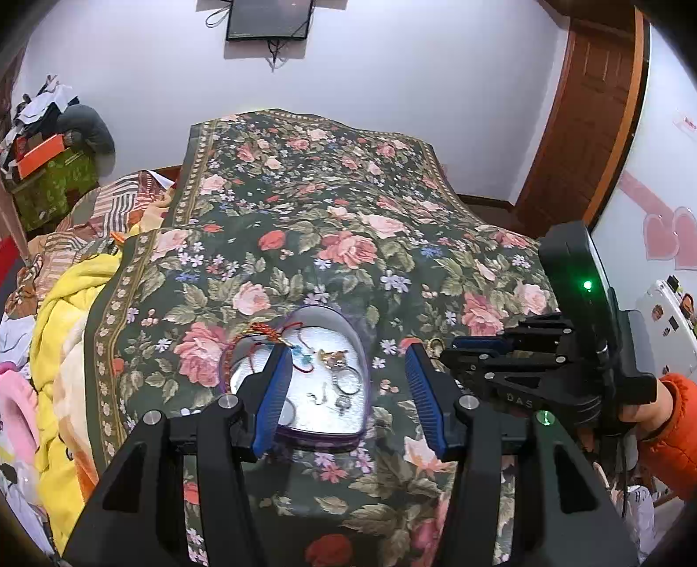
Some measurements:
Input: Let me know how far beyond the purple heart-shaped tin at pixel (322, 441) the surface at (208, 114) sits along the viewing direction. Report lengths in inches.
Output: 37.0
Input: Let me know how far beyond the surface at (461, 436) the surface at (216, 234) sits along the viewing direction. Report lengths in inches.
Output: 8.5
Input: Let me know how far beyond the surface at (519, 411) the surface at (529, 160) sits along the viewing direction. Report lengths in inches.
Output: 63.6
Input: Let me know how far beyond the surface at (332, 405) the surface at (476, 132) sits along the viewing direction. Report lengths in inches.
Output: 55.0
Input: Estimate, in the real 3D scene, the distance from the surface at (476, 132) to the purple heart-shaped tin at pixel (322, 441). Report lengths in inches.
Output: 80.8
